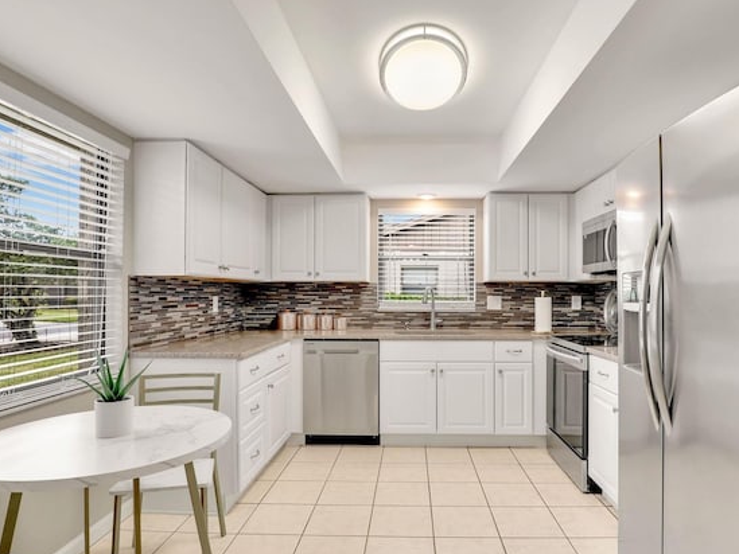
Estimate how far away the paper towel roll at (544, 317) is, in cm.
403.1
